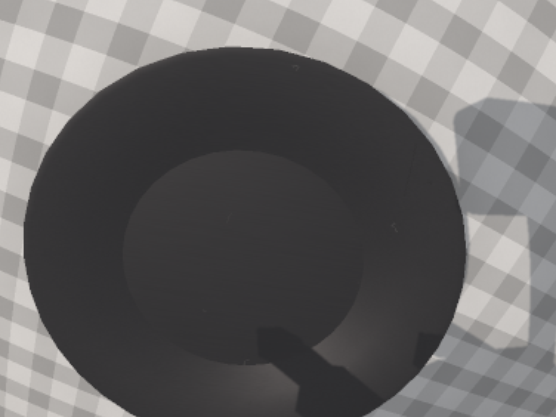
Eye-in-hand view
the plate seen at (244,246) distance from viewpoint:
0.19 m.
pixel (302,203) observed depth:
0.18 m.
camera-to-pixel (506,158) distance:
0.18 m.
